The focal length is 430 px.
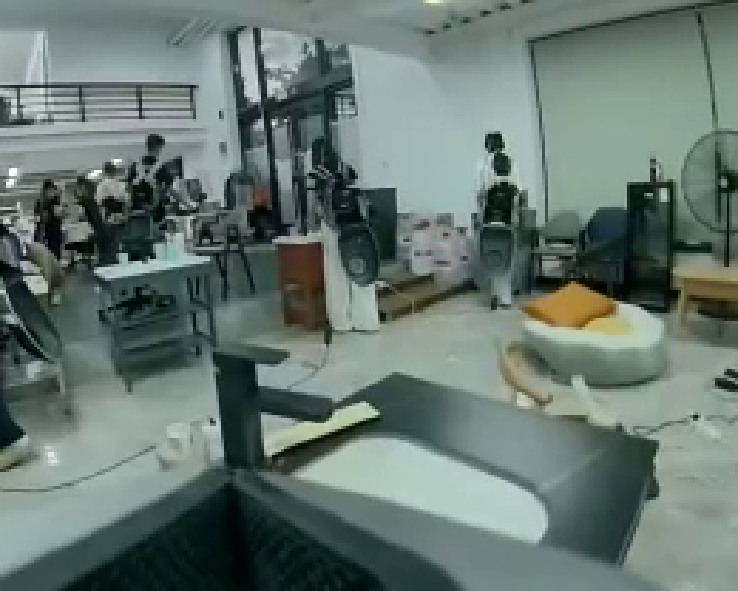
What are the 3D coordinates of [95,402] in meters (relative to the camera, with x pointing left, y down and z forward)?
(1.625, 0.691, 2.227)

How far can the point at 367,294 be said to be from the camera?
3.39 metres

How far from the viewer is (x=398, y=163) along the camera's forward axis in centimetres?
538.7

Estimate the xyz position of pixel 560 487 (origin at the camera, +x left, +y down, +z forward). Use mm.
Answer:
(-248, 238, 532)

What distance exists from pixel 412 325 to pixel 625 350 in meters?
1.65

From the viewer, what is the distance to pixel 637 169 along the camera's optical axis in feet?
12.95

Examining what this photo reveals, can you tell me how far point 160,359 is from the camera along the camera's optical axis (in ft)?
9.42

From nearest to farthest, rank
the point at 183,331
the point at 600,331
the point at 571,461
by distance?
the point at 571,461 < the point at 600,331 < the point at 183,331

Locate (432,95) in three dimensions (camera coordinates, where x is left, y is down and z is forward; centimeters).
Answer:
(-83.7, -233.5, 491.3)

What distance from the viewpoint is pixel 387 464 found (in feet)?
1.98

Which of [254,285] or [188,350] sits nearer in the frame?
[188,350]

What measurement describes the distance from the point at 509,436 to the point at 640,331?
233.8 cm

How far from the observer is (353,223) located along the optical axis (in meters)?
3.19

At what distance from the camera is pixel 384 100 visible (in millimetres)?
5272

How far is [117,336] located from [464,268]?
3.41m

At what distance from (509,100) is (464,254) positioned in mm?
1715

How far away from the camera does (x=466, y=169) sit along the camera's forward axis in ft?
16.13

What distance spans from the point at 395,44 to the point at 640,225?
2989mm

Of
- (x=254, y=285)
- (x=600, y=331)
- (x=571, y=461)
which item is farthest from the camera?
(x=254, y=285)

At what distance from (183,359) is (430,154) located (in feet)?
12.29

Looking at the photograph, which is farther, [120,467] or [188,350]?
[188,350]

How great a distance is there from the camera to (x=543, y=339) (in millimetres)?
2554

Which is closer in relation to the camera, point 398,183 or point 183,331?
point 183,331
